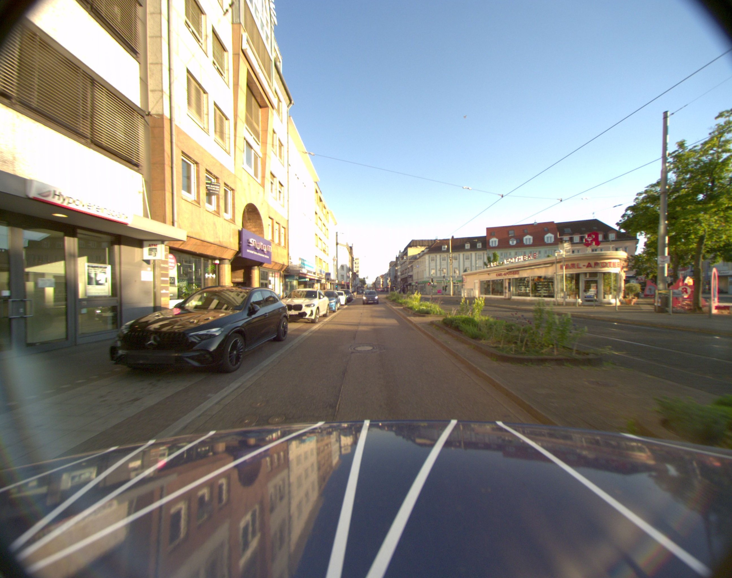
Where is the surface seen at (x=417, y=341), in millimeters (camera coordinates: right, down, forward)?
(1581, 1583, 8142)

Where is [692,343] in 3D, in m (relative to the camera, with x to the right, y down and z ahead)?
(9.31, 1.47, 7.37)

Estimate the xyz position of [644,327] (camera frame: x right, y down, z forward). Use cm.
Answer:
(1055, 135, 980)

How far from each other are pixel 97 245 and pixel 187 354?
7048 mm

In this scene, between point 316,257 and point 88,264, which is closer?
point 88,264

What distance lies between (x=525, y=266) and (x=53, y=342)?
31.0 metres

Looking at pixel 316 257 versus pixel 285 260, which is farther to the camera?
pixel 316 257

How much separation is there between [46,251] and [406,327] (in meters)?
12.3

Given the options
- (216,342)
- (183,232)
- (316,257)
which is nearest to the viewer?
(216,342)

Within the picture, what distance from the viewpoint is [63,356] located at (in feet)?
19.8

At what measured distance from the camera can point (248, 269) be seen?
17.1 metres

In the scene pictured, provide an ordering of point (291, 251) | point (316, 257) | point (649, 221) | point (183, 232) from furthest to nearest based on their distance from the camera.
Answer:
point (316, 257) → point (291, 251) → point (649, 221) → point (183, 232)

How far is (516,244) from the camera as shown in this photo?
61.4 metres

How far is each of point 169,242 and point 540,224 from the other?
76.0 m

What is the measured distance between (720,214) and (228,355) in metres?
22.2

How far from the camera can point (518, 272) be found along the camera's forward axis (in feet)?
89.3

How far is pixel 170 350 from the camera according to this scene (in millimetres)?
4029

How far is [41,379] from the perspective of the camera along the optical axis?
4.64m

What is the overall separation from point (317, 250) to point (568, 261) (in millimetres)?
28416

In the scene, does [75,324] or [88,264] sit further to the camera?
[88,264]

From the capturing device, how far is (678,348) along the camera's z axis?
21.9 feet

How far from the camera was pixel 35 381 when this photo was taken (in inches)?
177

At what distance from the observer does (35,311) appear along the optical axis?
22.5 ft
